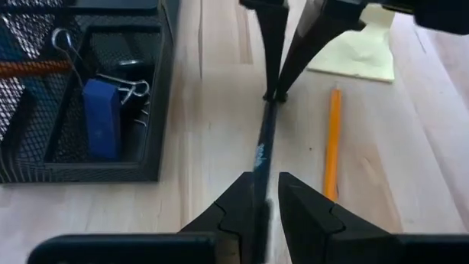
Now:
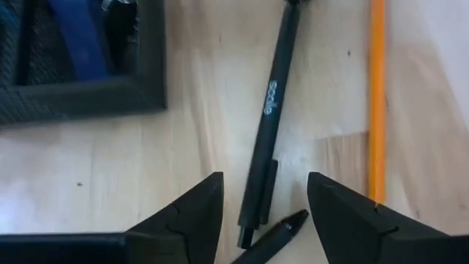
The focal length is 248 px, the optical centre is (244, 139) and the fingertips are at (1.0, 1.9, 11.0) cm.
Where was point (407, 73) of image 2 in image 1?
[355, 170]
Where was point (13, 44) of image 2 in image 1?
[49, 125]
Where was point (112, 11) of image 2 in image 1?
[127, 102]
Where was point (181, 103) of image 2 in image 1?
[170, 175]
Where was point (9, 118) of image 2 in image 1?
[27, 180]
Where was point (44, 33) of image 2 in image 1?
[72, 116]
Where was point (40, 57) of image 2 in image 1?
[65, 134]
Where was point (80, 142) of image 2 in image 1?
[81, 200]
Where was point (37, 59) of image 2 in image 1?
[62, 136]
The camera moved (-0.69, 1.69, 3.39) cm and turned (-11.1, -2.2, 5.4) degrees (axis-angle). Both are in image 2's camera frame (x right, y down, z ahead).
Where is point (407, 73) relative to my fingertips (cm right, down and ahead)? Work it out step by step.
In image 1: (355, 170)
Lens distortion: small
With the camera's turn undone = (355, 170) rotated by (11.1, 2.2, -5.4) degrees = (367, 111)
Disparity in x = 367 - 407 = -40 px
Pixels from centre = 367 - 244 = 123 px
Depth = (focal length × move right - pixels from centre × move ahead) / disparity = (248 × (-0.69) - 123 × 3.39) / (-40) = (-171.12 - 416.97) / (-40) = -588.09 / (-40) = 14.7 cm
Right of the camera = (x - centre x) × depth / focal length = (407 - 244) × 14.7 / 248 = 9.7 cm
Down from the camera = (y - centre y) × depth / focal length = (73 - 139) × 14.7 / 248 = -3.9 cm
From the fingertips = (right, down, depth) - fingertips = (9.7, -3.9, 14.7) - (1.0, 1.9, 11.0) = (8.7, -5.8, 3.7) cm
Between the fingers? no
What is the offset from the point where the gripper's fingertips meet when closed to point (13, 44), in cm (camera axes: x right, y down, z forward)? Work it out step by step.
In image 1: (49, 125)
Lens distortion: small
With the camera's turn undone = (49, 125) rotated by (11.1, 2.2, -5.4) degrees = (57, 95)
Disparity in y = 95 - 44 = 51 px
Pixels from centre = 95 - 139 = -44 px
Depth = (focal length × move down - pixels from centre × move ahead) / disparity = (248 × 1.69 - (-44) × 3.39) / 51 = (419.12 - (-149.16)) / 51 = 568.28 / 51 = 11.1 cm
Right of the camera ≈ -10.5 cm
Down from the camera ≈ -4.3 cm
From the fingertips = (right, down, depth) - fingertips = (-10.5, -4.3, 11.1) - (1.0, 1.9, 11.0) = (-11.5, -6.2, 0.1) cm
Between the fingers? no
